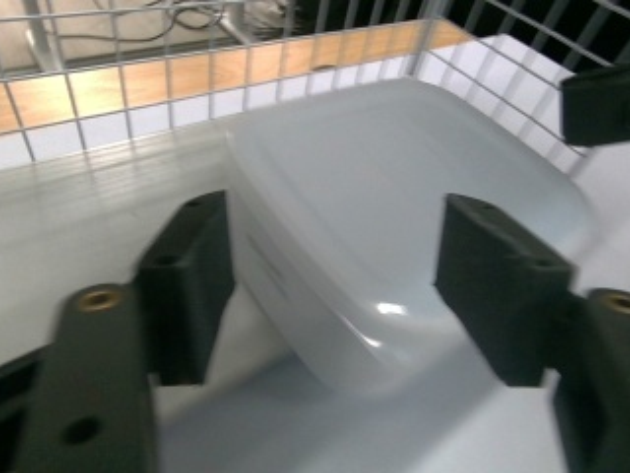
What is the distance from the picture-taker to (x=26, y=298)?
16.7 centimetres

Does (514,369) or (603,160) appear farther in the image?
(603,160)

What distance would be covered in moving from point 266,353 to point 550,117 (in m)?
0.351

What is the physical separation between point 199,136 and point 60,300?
0.417ft

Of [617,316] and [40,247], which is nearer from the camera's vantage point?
[617,316]

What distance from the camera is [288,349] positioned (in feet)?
0.618

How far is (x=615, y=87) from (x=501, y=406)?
137 mm

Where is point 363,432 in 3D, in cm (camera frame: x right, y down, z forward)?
(1.9, 7.9, 17.2)

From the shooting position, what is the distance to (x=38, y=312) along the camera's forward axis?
0.164 metres

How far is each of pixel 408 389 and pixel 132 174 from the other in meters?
0.174

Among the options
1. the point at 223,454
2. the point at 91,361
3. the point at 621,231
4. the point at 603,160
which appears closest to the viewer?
the point at 91,361

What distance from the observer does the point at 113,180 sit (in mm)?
218

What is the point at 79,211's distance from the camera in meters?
0.200

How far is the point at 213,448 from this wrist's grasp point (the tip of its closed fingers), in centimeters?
10.1

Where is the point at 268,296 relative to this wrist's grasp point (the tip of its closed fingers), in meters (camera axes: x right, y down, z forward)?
(-0.027, 0.023, 0.068)

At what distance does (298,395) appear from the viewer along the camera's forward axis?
0.581 feet

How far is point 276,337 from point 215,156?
12.0 cm

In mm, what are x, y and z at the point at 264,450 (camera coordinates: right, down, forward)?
(-19, 81, 161)

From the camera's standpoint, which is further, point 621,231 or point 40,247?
point 621,231

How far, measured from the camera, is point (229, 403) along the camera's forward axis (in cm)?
17.0

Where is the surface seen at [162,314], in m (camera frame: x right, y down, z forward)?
(-0.028, 0.014, 0.078)

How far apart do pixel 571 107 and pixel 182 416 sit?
19.0 cm

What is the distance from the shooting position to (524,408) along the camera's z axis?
0.632 ft

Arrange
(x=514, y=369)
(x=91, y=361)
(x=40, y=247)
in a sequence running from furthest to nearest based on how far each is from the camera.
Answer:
(x=40, y=247) → (x=514, y=369) → (x=91, y=361)

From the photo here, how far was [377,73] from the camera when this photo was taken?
39.3 centimetres

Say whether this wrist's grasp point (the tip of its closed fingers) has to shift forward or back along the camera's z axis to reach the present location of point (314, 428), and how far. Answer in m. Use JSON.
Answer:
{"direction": "forward", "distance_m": 0.058}

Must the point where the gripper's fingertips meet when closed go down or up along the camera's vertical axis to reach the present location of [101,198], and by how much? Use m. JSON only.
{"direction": "up", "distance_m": 0.021}
